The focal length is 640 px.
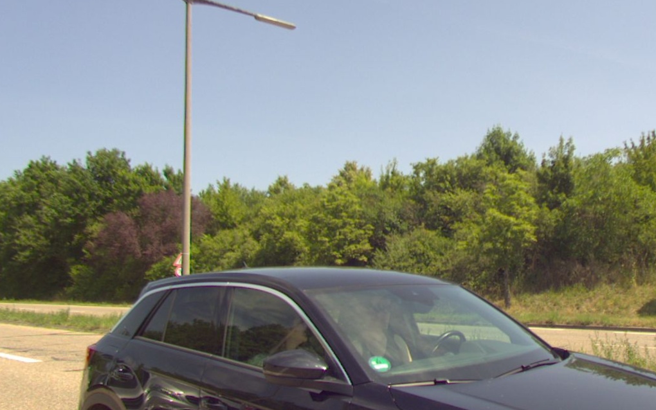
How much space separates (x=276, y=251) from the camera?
3862 cm

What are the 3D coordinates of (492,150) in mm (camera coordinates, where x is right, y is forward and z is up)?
(10459, 39933, 3372)

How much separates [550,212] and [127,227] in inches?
1235

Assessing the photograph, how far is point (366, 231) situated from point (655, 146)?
15.8 metres

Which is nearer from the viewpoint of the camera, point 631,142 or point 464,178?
point 631,142

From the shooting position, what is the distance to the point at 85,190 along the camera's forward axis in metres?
58.4

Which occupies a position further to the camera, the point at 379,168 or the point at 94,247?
the point at 94,247

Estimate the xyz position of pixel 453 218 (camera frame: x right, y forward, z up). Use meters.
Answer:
(6.79, 34.27, -0.69)

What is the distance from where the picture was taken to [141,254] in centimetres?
5089

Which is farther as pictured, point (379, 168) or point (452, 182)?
point (379, 168)

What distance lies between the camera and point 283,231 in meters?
38.8

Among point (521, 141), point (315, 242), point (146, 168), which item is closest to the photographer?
point (315, 242)

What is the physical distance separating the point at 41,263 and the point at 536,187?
4656cm

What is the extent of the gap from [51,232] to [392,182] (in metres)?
36.1

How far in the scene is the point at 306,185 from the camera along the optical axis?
165ft

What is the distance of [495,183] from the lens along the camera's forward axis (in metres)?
33.7

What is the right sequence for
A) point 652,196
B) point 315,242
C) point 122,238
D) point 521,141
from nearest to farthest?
point 652,196 < point 315,242 < point 521,141 < point 122,238

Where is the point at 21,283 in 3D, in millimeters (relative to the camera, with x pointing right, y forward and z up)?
(-30005, 67887, -7800)

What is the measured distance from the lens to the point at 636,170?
30.1 metres

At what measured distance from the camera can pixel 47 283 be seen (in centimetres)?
6460

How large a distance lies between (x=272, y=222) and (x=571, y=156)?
18.4 m

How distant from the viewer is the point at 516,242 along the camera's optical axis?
2626 centimetres

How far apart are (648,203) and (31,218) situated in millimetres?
56214
